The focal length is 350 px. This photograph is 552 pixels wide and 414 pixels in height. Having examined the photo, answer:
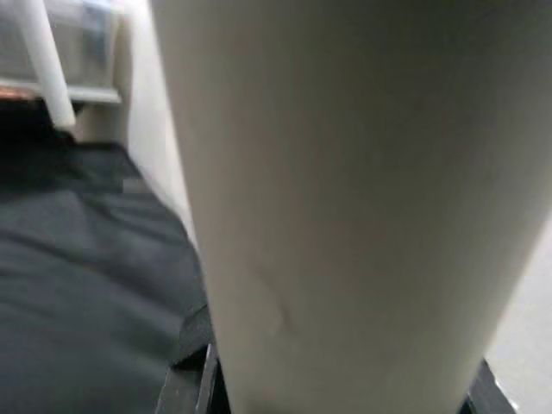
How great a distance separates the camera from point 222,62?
3.7 cm

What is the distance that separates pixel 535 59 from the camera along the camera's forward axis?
0.034 metres

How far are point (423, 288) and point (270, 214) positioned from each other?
2.3 centimetres

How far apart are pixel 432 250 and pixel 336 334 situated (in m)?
0.019

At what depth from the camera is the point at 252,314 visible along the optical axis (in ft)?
0.178

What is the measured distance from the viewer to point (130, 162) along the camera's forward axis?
0.582 m

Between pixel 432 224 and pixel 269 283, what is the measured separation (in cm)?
2.3

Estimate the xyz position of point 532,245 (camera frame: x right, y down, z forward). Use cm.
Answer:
(3.9, 0.6, 5.2)

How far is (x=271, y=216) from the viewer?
4.4 cm

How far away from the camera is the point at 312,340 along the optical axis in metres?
0.054

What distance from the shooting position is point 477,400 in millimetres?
61

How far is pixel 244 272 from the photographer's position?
0.166 ft

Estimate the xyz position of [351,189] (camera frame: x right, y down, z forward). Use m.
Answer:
(0.009, -0.002, 0.040)

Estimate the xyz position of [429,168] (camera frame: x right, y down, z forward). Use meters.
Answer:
(0.017, -0.004, 0.038)

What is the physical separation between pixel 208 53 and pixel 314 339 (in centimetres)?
4.3

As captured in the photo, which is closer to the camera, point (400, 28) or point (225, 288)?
point (400, 28)

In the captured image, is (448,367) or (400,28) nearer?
(400,28)

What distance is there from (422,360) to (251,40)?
5.2cm

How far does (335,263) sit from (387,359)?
2.1 cm

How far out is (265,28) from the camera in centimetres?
3.5
